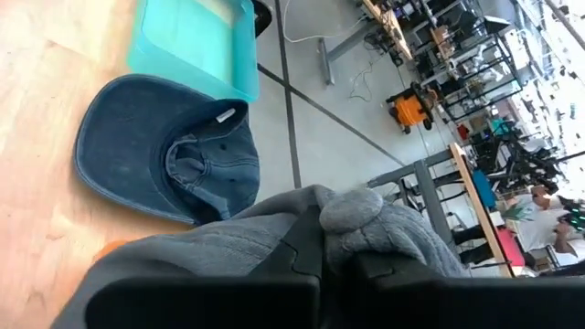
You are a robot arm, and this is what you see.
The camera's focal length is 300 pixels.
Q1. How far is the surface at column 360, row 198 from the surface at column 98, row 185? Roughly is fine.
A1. Around 29 centimeters, point to point.

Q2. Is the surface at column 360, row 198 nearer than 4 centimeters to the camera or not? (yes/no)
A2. No.

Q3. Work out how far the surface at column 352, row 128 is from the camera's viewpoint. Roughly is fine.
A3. I'd say 301 centimeters.

